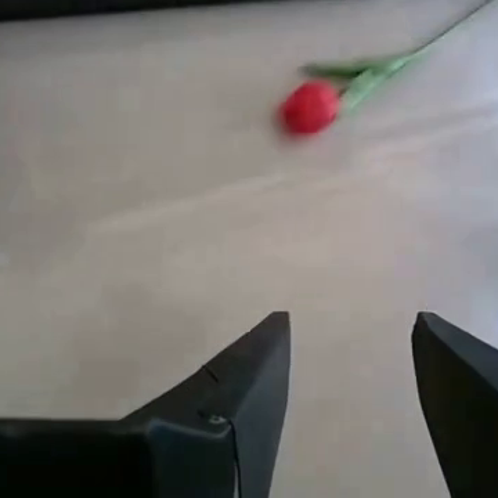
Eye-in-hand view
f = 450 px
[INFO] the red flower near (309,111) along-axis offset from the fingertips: 10 inches.
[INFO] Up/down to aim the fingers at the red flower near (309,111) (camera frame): Up.
